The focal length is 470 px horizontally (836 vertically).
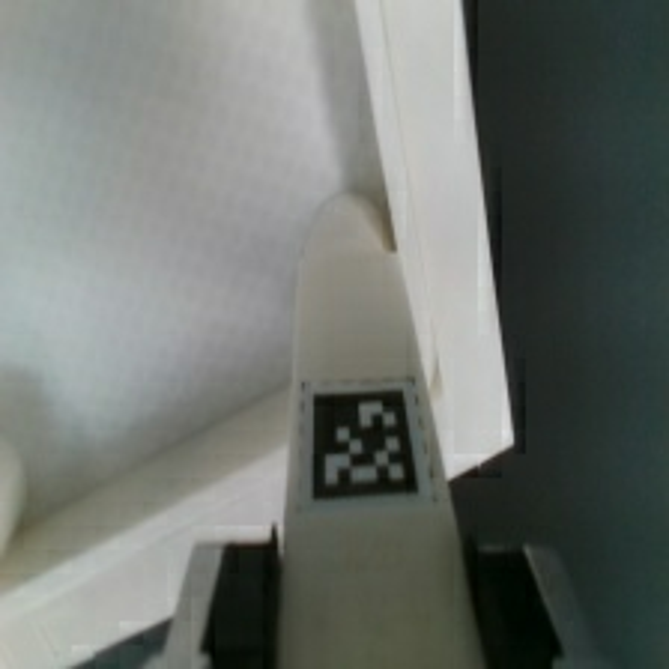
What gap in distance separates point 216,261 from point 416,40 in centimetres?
8.7

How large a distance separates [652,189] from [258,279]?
0.146 metres

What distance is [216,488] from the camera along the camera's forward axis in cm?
17.4

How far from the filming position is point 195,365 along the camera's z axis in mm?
189

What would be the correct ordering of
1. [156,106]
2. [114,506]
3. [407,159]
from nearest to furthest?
[407,159]
[156,106]
[114,506]

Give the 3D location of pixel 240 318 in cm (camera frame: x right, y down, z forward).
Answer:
(-3.9, -0.2, 18.4)

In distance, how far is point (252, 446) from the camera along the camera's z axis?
0.177 meters

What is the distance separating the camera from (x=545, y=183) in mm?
171

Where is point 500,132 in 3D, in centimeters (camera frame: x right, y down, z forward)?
(5.7, -3.9, 16.6)

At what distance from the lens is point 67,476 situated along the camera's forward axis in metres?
0.201

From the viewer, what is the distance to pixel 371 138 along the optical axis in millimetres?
165

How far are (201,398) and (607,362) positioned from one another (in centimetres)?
16.4

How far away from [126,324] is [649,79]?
196 millimetres

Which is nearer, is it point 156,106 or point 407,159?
point 407,159

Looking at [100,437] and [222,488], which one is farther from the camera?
[100,437]

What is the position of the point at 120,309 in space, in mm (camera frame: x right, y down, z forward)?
(-84, -4, 183)

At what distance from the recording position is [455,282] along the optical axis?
0.152 m

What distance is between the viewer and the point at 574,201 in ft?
0.566

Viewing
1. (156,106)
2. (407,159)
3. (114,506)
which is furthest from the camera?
(114,506)

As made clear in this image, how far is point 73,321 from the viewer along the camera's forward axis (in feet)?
0.605

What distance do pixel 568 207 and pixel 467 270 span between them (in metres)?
0.051

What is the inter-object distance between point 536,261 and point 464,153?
5.5 centimetres
